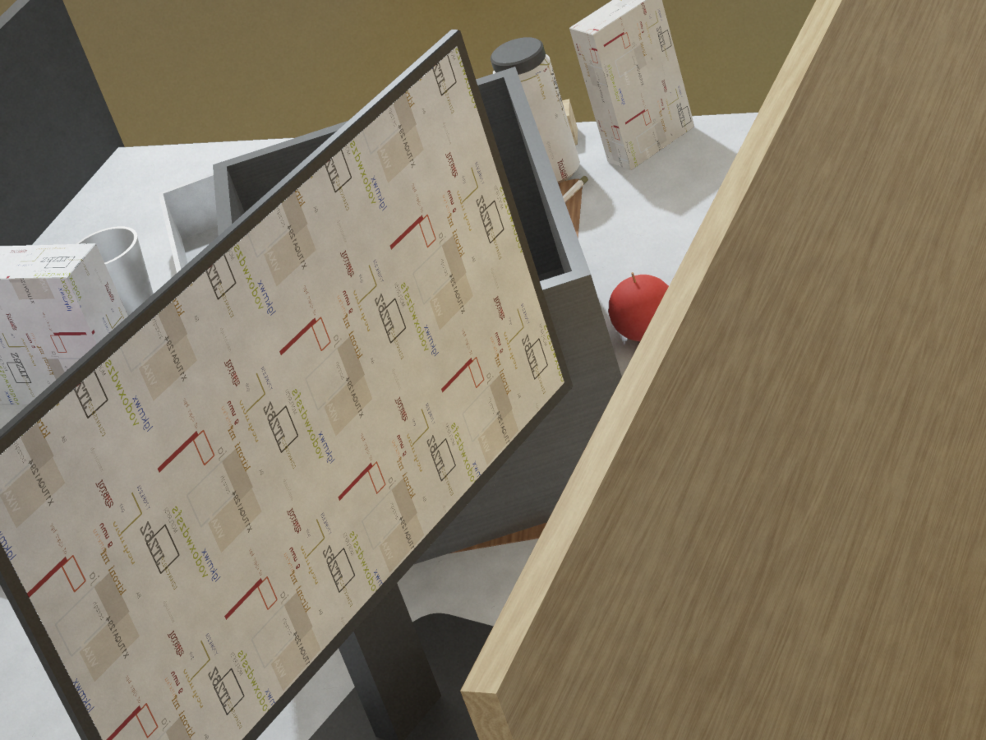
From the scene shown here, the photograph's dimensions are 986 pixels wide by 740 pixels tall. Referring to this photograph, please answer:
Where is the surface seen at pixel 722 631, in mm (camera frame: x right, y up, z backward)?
(143, -163, -1397)

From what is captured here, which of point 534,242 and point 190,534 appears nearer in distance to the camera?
point 190,534

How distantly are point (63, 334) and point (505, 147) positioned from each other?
1.556 ft

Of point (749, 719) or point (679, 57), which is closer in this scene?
point (749, 719)

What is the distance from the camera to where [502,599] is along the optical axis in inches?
72.00

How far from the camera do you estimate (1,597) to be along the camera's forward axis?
2.028 m

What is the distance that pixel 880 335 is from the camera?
170.1 centimetres

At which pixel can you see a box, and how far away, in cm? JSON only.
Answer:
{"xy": [632, 79], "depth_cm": 230.4}

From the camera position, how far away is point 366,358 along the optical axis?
1.595 meters

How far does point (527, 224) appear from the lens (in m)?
2.184

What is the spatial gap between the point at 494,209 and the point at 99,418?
40.8 cm

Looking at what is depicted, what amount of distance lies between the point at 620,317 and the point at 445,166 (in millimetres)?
452

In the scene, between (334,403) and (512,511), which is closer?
(334,403)

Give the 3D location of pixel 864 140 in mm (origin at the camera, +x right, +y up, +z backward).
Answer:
(276, 171, -1665)

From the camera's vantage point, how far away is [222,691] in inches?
60.00

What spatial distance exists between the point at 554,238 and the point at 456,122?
52.8cm

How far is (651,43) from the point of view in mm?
2307

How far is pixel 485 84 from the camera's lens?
209.9 centimetres
